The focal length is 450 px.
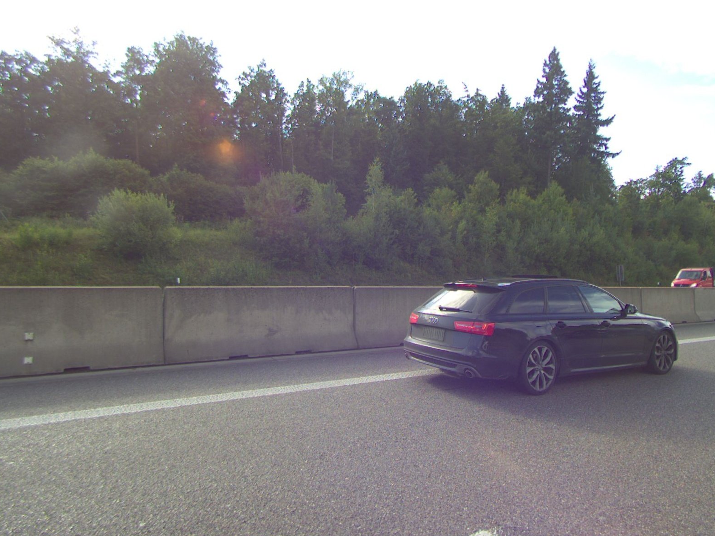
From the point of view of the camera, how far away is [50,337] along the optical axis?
624 centimetres

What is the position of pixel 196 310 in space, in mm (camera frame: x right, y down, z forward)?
(-2647, 664, 7305)

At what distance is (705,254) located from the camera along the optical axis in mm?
66846

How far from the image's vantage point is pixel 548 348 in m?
5.84

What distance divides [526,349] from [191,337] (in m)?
5.05

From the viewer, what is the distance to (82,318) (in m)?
6.48

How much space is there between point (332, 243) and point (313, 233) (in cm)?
171

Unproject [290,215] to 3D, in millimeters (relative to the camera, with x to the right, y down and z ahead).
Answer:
(-4746, -3557, 31804)

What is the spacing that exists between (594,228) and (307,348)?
2014 inches

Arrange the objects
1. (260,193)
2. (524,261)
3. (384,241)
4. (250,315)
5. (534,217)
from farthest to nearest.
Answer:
(534,217)
(524,261)
(384,241)
(260,193)
(250,315)

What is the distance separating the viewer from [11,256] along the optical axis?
23.8 m

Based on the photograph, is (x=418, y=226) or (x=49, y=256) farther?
(x=418, y=226)

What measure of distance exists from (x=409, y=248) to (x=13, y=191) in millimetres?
30070

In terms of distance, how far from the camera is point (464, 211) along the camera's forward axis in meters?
42.4

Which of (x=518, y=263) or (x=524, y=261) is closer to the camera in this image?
(x=518, y=263)

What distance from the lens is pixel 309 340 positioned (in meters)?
8.23

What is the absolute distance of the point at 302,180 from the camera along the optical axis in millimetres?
42874

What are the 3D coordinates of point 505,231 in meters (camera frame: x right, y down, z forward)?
(15.75, -3.72, 47.99)

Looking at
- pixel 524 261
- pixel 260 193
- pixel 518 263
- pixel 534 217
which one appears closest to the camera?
pixel 260 193

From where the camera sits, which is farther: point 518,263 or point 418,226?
point 518,263

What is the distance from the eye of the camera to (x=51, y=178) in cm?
3328

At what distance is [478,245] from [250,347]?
37.7m

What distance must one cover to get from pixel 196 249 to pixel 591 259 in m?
41.3
